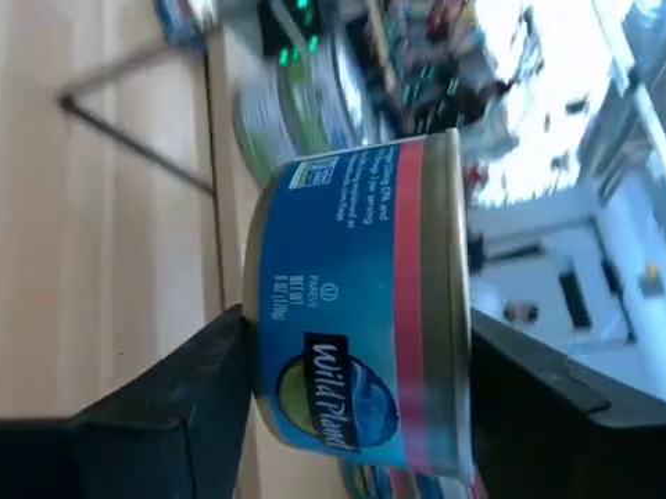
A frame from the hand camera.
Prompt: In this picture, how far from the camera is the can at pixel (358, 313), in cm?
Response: roughly 8.3 cm

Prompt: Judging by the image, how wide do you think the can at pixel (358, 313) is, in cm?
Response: roughly 4.2 cm

